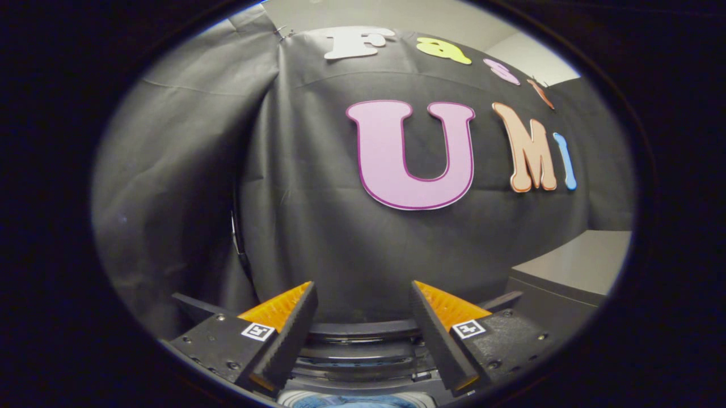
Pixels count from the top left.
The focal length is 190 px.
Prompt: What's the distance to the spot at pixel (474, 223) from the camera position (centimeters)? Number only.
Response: 37.9

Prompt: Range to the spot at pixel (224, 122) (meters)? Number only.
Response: 0.239

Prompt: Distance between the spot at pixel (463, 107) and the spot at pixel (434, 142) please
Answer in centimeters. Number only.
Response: 15.5

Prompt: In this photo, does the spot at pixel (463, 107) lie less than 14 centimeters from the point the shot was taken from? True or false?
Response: false

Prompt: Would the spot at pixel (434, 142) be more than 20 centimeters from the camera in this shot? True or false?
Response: true

